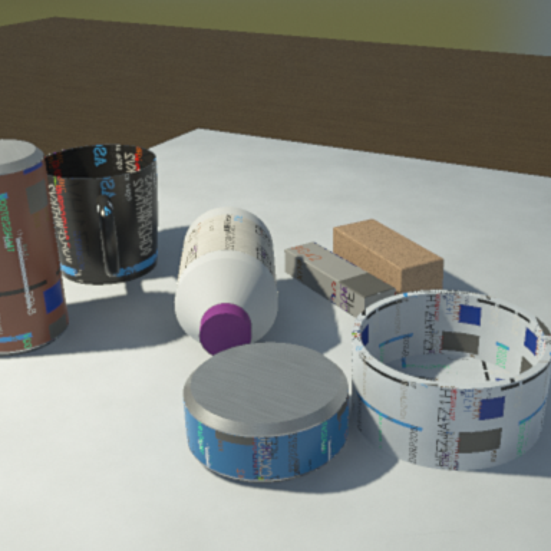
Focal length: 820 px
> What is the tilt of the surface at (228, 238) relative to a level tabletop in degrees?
roughly 5 deg
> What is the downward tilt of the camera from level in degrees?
roughly 25 deg
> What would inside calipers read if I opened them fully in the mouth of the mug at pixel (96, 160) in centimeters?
roughly 8.4 centimetres
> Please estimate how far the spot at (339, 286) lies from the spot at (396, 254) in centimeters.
roughly 4.7 centimetres
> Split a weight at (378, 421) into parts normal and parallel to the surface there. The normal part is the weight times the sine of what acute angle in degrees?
roughly 1 deg
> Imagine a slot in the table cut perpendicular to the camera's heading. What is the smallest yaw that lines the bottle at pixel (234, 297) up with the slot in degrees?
roughly 88 deg
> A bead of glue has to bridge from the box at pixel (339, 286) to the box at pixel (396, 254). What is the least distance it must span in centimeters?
roughly 0.4 centimetres
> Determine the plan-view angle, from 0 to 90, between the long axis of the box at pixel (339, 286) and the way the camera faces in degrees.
roughly 31 deg
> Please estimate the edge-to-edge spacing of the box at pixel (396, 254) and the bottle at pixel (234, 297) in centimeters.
roughly 5.6 centimetres
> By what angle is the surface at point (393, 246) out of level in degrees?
roughly 0 deg
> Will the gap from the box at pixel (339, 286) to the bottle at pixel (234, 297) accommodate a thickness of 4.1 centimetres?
no
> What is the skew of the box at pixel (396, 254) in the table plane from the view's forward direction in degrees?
roughly 26 deg
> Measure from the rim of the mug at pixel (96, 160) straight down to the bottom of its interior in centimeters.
roughly 8.2 centimetres
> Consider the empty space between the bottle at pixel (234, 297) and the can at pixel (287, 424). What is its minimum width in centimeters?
roughly 1.2 centimetres
